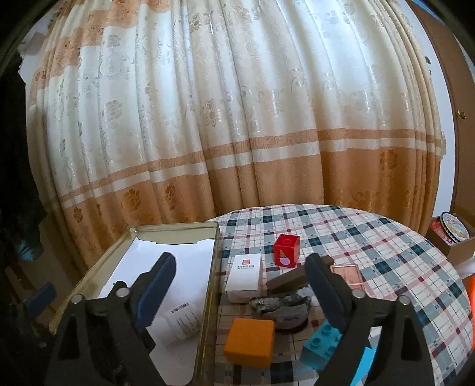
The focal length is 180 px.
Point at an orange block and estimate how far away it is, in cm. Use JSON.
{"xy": [249, 341], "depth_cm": 12.3}
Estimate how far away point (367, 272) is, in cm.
19.9
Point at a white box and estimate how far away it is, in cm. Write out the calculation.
Location: (245, 276)
Opposite edges: (227, 278), (262, 278)
Apparent size = 262 - 227 = 35 px
Physical size ≈ 4.5 cm
Depth = focal length × physical size / apparent size = 180 × 4.5 / 35 = 23.1 cm
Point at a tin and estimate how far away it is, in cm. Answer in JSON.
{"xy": [175, 231], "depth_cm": 34.9}
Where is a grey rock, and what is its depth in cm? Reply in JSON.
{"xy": [280, 307], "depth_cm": 15.3}
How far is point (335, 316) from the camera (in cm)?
6.3
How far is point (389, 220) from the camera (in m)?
0.279
